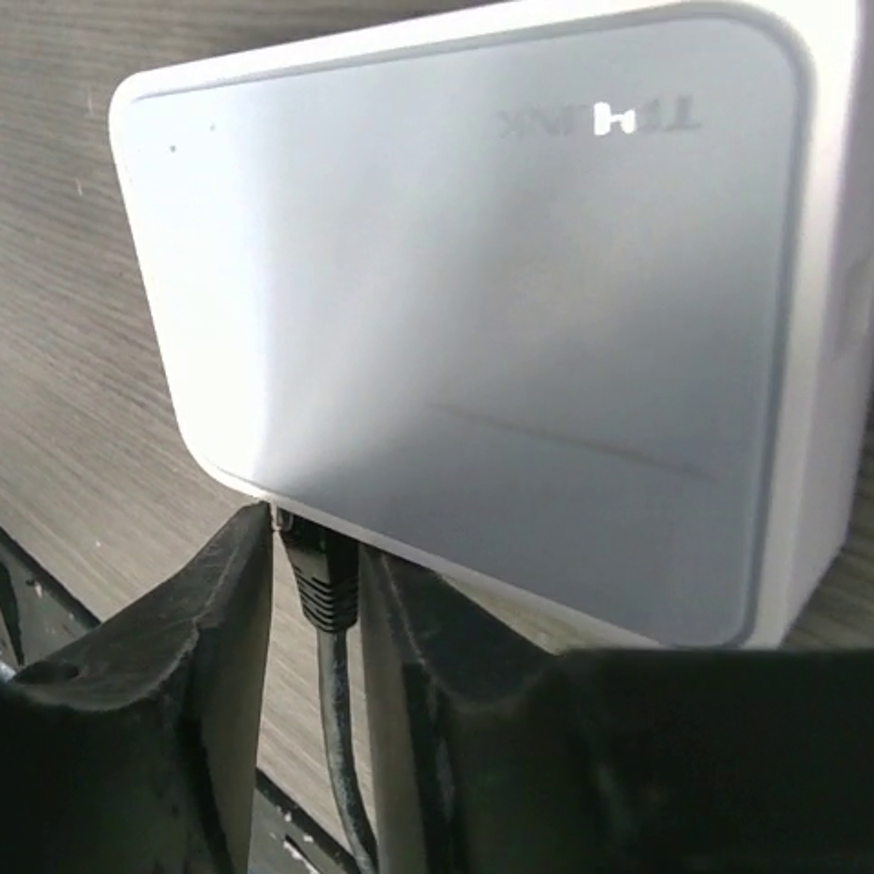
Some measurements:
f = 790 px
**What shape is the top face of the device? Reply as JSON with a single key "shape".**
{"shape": "rounded rectangle"}

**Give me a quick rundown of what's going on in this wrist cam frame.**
A boxy electronic device sits on a wood-grain surface with a cable plugged into one side. Two dark gripper fingers are on either side of the cable's connector. Part of the device's top is washed out by glare.

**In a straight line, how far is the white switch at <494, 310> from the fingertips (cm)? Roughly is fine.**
8cm

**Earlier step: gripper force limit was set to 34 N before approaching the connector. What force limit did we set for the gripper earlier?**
The gripper force limit was set to 34 N.

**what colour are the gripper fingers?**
Black or very dark grey

